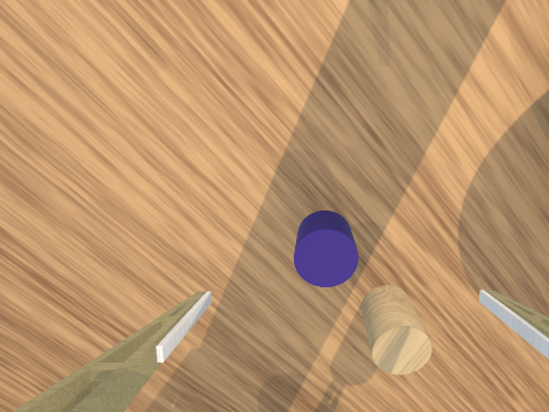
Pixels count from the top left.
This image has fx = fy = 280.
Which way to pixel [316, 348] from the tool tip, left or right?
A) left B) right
A
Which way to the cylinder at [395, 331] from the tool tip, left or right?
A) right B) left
A
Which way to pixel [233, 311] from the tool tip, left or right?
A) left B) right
A
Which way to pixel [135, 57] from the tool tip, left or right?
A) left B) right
A
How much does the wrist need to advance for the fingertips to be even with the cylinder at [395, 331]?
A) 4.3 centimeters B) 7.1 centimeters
A
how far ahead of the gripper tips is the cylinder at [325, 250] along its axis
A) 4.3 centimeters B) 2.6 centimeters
A
